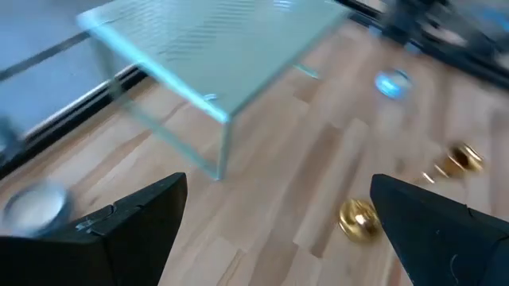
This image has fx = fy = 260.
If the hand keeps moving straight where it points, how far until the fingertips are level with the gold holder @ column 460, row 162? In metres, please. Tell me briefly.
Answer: 0.109 meters.
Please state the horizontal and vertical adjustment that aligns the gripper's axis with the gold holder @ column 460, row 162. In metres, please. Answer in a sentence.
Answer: Go 0.168 meters right and 0.035 meters down.
